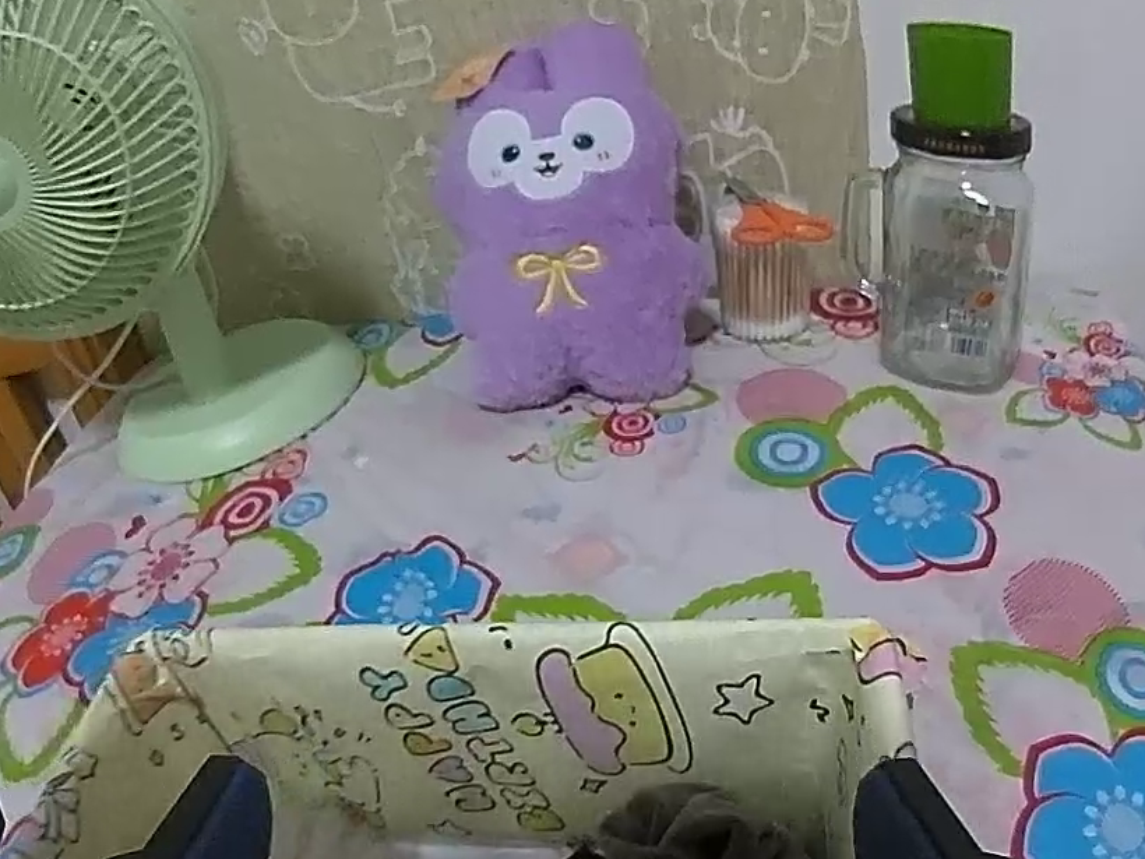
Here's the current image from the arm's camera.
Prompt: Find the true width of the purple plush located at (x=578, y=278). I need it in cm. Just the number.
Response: 11.7

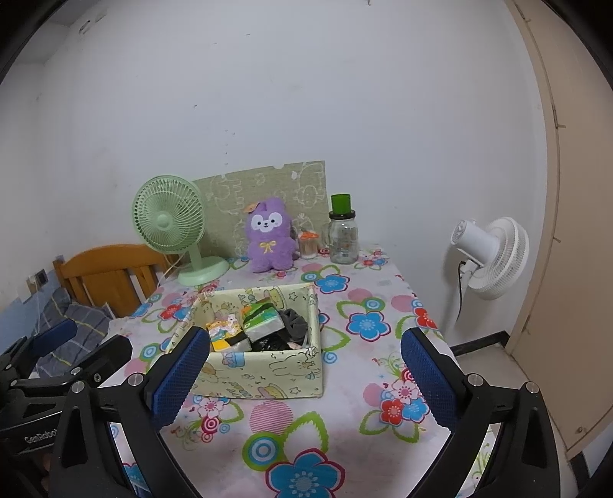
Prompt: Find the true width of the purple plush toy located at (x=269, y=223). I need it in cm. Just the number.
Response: 12.5

